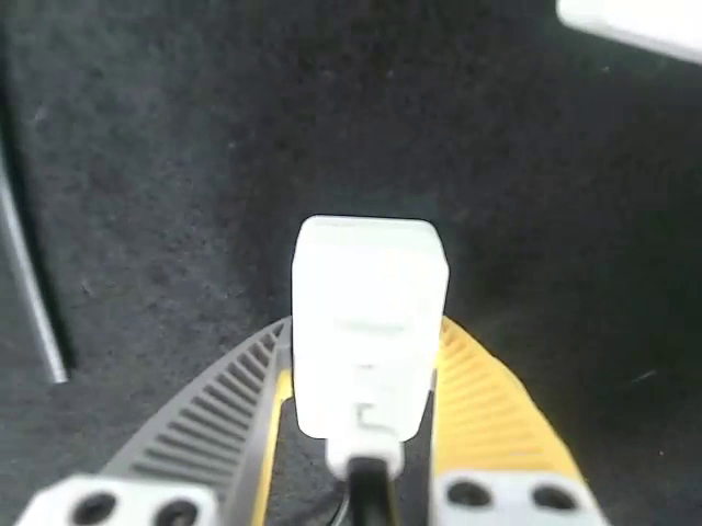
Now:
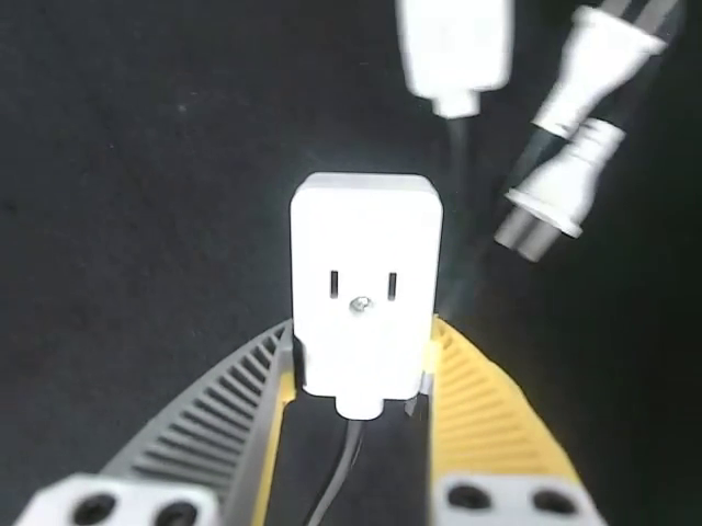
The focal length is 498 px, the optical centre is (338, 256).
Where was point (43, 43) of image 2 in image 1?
out of view
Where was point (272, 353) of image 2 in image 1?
on the gripper
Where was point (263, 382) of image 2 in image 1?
on the gripper
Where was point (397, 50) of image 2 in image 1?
out of view
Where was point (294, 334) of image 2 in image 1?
moved
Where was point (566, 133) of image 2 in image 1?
out of view
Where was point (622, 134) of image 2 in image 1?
out of view
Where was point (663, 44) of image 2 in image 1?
out of view
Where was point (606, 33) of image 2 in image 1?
out of view
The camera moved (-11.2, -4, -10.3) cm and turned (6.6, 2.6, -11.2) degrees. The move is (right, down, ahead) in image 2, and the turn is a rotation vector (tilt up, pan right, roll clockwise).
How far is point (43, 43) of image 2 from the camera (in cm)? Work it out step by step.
In image 1: out of view, so can't triangulate
Estimated depth ≈ 16.8 cm
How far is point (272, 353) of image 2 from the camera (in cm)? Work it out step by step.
In image 1: it moves with the camera, so can't triangulate
Estimated depth ≈ 11.6 cm
